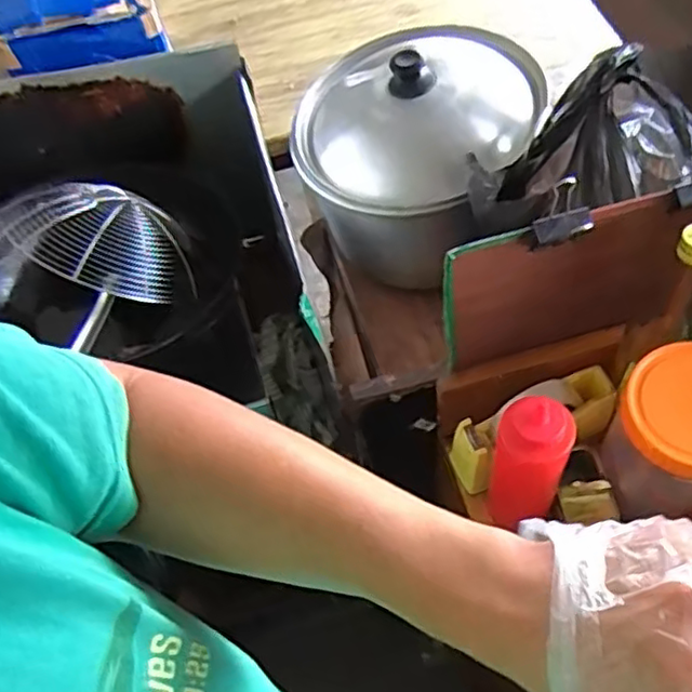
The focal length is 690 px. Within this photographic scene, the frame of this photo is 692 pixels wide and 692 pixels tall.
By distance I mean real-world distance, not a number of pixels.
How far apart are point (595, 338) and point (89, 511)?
54.6 cm

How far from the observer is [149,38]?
1265mm

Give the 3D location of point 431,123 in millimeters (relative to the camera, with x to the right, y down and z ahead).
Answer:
(111, -270, 891)

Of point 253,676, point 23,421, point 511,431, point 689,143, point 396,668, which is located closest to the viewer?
point 23,421

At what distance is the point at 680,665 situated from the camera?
0.219 meters

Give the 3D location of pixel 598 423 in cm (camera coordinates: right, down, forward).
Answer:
(26.7, 8.2, 70.0)

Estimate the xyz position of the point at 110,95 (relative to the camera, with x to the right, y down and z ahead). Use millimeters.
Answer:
(-277, -295, 919)

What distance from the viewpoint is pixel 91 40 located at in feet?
4.085

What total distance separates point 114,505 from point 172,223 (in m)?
0.617

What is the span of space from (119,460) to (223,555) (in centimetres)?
7.1

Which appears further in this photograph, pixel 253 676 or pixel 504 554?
pixel 253 676

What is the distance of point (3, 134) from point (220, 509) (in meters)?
0.789

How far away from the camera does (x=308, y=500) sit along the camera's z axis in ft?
1.070

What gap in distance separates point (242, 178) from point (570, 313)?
1.751 feet

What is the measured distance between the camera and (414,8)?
1.474 metres

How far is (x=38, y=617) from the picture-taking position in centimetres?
26.7

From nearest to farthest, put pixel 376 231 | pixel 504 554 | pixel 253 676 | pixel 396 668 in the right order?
pixel 504 554 → pixel 253 676 → pixel 376 231 → pixel 396 668

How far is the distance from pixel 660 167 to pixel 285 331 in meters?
0.488

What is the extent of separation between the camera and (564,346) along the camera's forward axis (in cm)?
72.3

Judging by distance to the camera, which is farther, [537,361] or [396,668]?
[396,668]

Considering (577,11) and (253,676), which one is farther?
(577,11)

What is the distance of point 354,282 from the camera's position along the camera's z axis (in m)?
1.036

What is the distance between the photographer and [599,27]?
1.410 m
